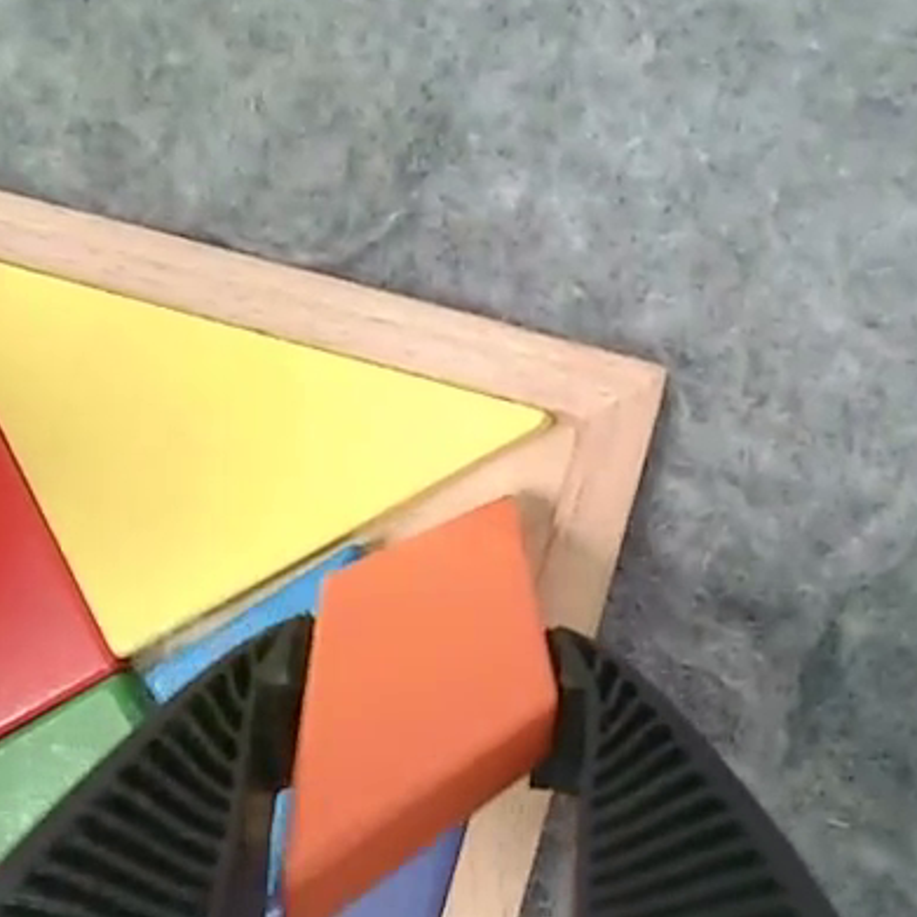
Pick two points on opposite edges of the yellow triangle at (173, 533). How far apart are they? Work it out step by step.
Real span ~ 4.6 cm
Edges: (143, 646), (230, 326)
Span in the image = sqrt((230 - 143)**2 + (646 - 326)**2) = 332 px
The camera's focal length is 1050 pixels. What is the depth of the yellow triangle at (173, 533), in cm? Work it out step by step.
Distance from the camera = focal length * real span / span in the image = 1050 * 4.6 / 332 = 14.5 cm
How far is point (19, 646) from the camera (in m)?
0.148
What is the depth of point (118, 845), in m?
0.090
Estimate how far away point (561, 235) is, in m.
0.156
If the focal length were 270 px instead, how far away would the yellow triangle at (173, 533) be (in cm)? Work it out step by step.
Distance from the camera = focal length * real span / span in the image = 270 * 4.6 / 332 = 3.7 cm
